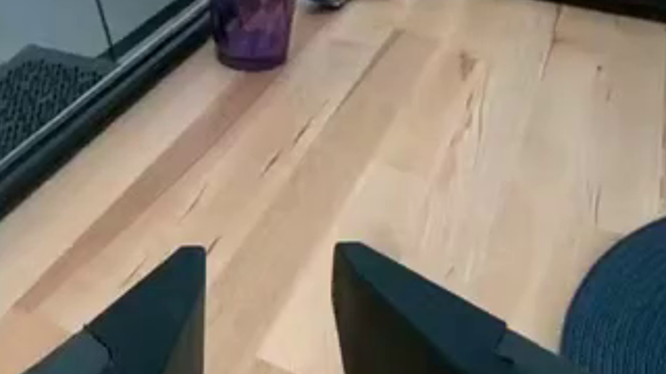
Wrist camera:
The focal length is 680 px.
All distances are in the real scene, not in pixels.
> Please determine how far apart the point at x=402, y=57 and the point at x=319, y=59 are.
About 7.1 cm.
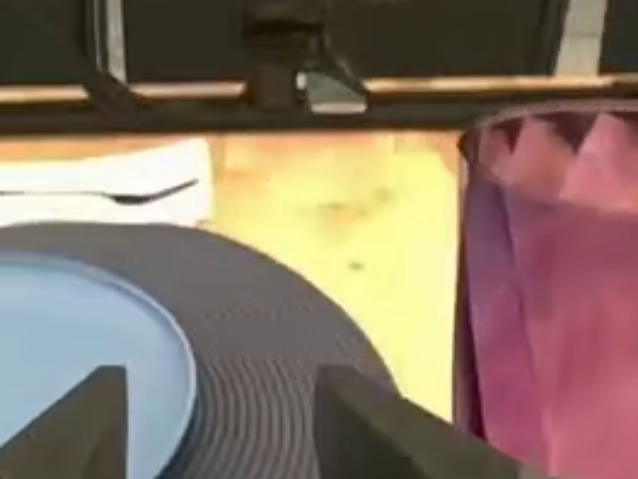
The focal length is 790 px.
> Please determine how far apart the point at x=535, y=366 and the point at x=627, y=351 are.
About 2.1 cm.
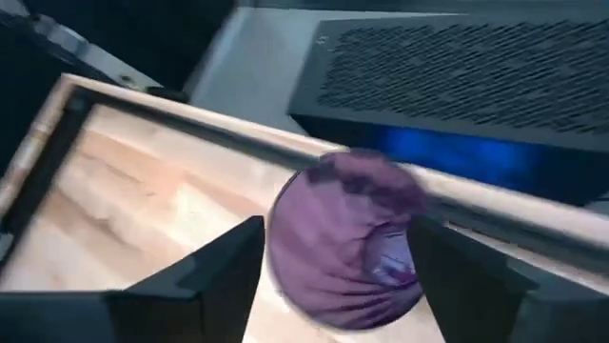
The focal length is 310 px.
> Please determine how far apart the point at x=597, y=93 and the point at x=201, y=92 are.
About 164.6 cm.
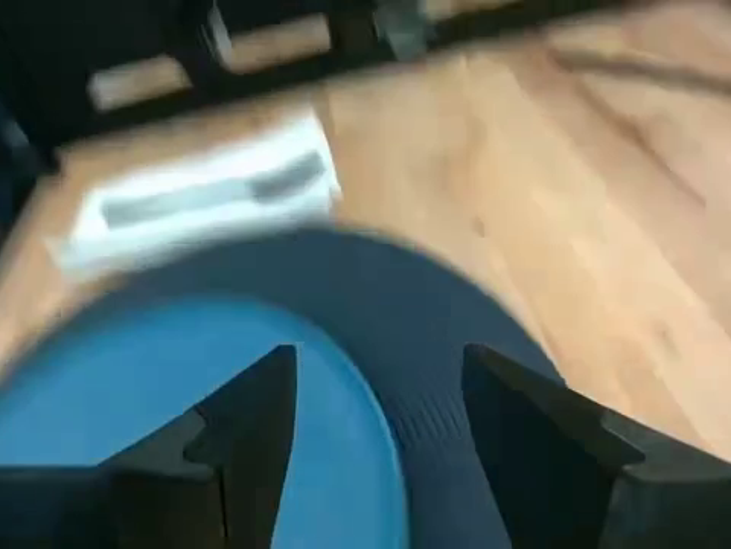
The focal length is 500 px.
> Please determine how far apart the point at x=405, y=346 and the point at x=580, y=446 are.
About 22.8 cm.
